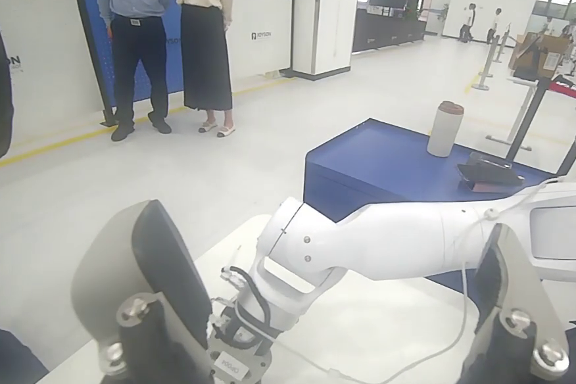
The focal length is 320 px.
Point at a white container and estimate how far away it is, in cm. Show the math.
Position in the image: (448, 116)
Endpoints: (435, 155), (453, 103)
Apparent size = sqrt((453 - 435)^2 + (155 - 103)^2) = 55 px
Real size ≈ 15.6 cm
Depth = focal length * real size / apparent size = 320 * 15.6 / 55 = 90.8 cm
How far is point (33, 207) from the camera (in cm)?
181.7
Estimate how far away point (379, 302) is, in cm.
65.9
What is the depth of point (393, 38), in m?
6.10
